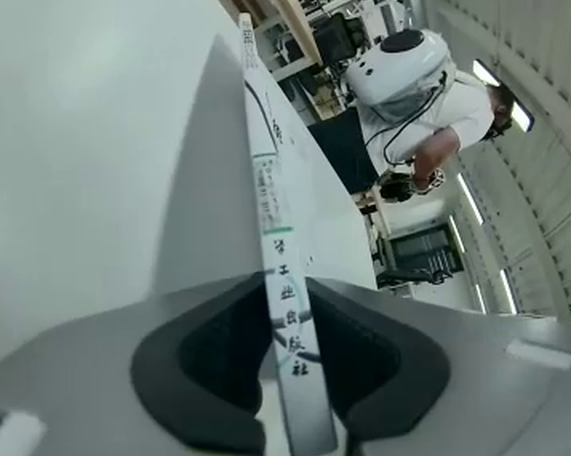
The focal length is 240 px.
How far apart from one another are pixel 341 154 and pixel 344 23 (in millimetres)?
1797

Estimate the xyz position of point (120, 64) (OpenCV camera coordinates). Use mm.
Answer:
(-77, -70, 80)

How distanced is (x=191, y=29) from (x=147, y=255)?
0.538 feet

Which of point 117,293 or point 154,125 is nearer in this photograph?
point 117,293

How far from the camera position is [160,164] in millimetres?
96

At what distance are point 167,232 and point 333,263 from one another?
23.6 cm

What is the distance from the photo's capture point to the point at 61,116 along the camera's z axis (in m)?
0.058

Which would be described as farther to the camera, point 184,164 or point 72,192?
point 184,164

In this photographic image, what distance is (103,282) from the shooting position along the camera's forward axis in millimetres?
68

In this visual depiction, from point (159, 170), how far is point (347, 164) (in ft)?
3.130

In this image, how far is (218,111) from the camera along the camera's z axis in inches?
5.72

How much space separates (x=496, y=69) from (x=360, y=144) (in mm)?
2814

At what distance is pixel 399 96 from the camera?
71.2 centimetres

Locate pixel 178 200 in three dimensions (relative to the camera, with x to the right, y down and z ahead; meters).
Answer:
(-0.048, -0.011, 0.102)

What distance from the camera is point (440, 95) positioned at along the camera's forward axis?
0.716 m

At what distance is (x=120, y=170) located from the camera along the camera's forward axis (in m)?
0.079

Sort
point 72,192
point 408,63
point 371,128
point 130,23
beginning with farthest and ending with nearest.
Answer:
point 371,128
point 408,63
point 130,23
point 72,192

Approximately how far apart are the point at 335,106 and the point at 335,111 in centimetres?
11.3

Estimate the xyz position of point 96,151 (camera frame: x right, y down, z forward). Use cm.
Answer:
(-6.8, -2.4, 7.0)

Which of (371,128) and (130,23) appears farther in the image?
(371,128)

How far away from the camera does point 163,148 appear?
9.9 cm

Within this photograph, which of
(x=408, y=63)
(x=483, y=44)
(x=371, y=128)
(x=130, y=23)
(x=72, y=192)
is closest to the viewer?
(x=72, y=192)

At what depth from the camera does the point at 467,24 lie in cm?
192.2
